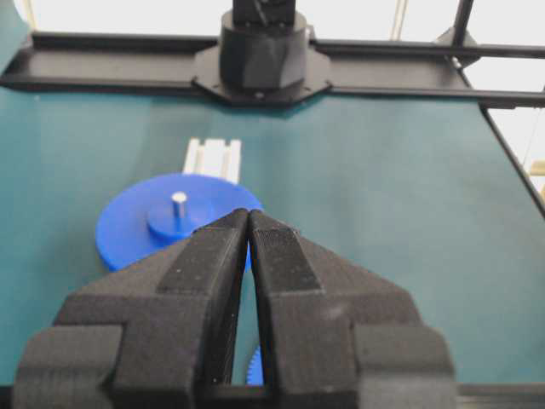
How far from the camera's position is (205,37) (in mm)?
984

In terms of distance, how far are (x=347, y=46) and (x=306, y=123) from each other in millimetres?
303

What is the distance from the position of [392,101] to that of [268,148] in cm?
24.6

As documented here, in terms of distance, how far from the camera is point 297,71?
0.825 metres

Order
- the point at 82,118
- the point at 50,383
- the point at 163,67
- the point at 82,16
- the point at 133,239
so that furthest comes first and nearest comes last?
the point at 82,16
the point at 163,67
the point at 82,118
the point at 133,239
the point at 50,383

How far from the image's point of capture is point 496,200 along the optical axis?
0.629 metres

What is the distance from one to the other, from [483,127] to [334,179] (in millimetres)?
268

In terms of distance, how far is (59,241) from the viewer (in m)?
0.554

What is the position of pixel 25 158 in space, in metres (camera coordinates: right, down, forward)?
(-0.302, -0.054, 0.686)

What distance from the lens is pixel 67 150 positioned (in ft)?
2.309

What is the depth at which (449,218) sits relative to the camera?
1.965 ft

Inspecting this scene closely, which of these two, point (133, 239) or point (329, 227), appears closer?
point (133, 239)

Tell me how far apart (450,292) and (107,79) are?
0.615 m

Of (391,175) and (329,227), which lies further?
(391,175)

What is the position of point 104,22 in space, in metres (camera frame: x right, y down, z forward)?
(-0.415, -0.467, 1.415)

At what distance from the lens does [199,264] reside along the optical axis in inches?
4.37

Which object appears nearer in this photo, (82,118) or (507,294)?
(507,294)

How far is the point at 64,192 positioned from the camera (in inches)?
24.56

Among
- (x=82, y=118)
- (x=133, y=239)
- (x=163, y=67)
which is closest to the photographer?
(x=133, y=239)

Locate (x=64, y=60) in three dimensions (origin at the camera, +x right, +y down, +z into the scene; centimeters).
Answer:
(-34.1, -24.0, 92.7)

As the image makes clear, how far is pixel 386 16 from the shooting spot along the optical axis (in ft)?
5.126

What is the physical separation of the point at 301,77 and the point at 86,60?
1.242 feet

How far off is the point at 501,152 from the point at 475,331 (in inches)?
13.20
